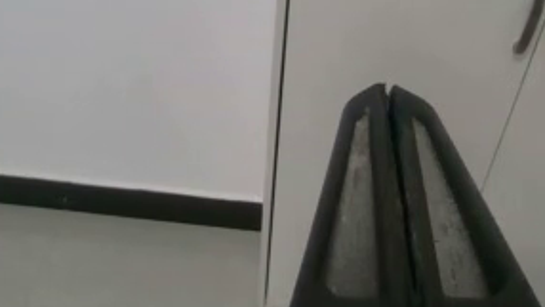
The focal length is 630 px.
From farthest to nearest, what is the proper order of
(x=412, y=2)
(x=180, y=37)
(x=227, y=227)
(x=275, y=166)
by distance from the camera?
1. (x=227, y=227)
2. (x=180, y=37)
3. (x=275, y=166)
4. (x=412, y=2)

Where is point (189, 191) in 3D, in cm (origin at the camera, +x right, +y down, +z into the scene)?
(-13.4, 6.2, 106.0)

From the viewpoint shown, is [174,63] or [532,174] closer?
[532,174]

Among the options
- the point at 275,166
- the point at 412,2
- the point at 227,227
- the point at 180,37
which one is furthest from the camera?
the point at 227,227

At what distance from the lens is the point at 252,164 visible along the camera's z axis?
1005mm

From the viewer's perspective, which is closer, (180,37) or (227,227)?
(180,37)

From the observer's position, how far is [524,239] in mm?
696

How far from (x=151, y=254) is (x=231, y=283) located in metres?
0.141

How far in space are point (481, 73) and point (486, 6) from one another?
0.224ft

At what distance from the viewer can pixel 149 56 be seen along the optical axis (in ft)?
2.915

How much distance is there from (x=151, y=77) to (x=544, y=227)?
56.3 centimetres

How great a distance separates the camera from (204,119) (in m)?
0.956

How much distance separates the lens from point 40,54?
910 mm

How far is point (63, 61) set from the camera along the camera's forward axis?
91.3 cm

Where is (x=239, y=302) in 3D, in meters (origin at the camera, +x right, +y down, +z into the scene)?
(-0.050, 0.232, 1.002)

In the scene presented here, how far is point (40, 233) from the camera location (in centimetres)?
107.8

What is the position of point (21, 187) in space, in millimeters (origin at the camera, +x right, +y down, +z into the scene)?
(-409, 55, 1083)

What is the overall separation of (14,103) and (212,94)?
0.986 feet

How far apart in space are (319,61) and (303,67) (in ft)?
0.050

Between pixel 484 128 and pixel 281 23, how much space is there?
0.228 m

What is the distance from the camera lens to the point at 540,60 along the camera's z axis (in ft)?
1.769

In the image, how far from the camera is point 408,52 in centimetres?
54.4
